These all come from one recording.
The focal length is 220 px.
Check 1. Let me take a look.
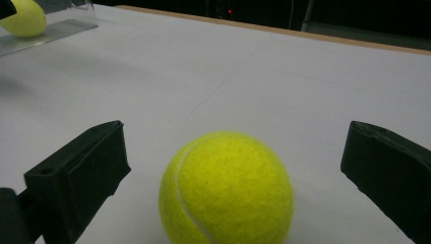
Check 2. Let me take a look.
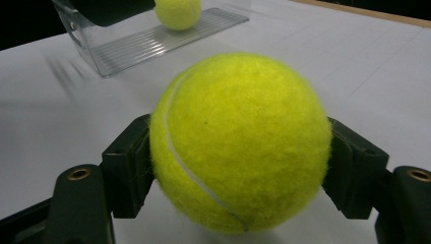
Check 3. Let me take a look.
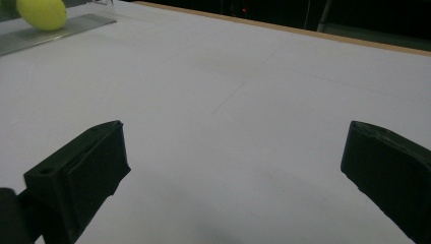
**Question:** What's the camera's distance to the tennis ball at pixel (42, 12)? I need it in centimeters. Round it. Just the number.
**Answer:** 34

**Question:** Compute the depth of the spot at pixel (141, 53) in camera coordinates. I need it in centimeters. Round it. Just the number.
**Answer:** 32

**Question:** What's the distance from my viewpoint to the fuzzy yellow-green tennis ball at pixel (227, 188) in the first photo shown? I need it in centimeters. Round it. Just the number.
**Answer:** 8

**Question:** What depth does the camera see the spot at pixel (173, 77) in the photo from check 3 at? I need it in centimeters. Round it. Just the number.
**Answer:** 27

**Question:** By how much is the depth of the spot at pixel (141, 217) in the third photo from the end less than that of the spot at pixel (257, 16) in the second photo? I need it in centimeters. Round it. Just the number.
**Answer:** 23

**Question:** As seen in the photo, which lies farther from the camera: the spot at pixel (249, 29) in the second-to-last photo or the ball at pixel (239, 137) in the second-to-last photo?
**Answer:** spot at pixel (249, 29) in the second-to-last photo

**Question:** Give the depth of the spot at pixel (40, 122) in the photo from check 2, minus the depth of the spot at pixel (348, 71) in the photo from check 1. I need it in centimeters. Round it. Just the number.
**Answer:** -10

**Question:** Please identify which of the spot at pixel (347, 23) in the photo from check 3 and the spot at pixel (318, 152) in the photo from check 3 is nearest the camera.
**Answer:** spot at pixel (318, 152) in the photo from check 3

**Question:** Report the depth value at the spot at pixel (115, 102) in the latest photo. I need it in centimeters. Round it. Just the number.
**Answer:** 23

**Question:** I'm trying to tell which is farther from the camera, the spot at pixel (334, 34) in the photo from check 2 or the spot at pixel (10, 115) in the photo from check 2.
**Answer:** spot at pixel (334, 34) in the photo from check 2

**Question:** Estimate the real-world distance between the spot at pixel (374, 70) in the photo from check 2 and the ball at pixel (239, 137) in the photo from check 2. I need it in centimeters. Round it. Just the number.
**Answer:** 25

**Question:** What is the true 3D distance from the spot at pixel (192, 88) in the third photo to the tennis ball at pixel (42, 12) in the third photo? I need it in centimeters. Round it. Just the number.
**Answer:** 29

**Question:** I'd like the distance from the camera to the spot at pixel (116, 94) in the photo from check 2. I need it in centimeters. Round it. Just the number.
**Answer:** 22

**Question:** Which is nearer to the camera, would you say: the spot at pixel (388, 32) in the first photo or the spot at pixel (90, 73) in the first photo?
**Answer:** spot at pixel (90, 73) in the first photo

